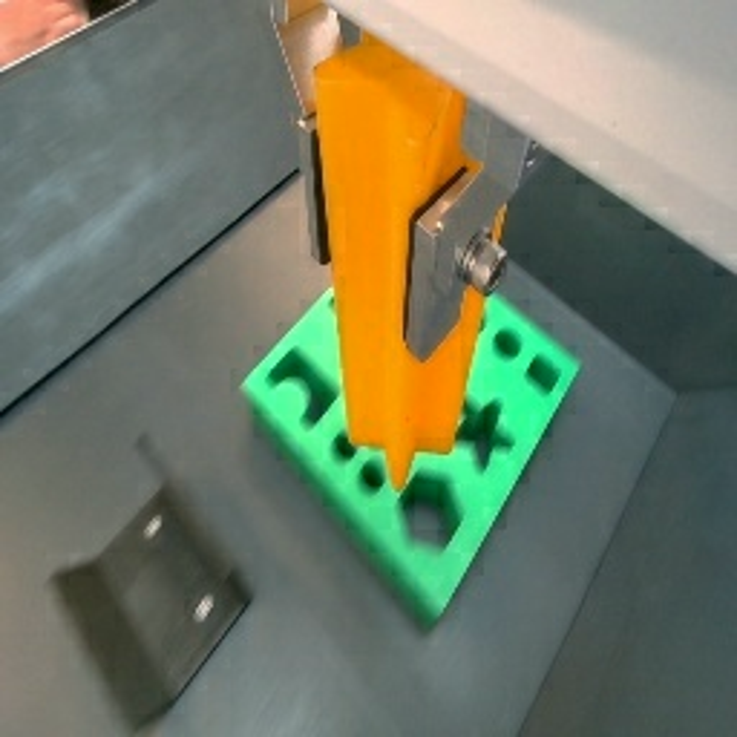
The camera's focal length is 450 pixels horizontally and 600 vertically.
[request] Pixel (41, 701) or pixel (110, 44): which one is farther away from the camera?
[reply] Pixel (110, 44)
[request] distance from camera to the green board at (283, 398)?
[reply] Approx. 412 millimeters
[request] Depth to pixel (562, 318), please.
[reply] Approx. 517 millimeters
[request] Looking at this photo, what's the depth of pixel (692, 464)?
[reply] Approx. 404 millimeters
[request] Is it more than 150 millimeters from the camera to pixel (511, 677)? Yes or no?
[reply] Yes
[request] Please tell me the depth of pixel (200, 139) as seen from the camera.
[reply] Approx. 550 millimeters
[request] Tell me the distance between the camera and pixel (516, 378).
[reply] Approx. 424 millimeters
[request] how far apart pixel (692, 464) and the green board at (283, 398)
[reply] Approx. 375 millimeters
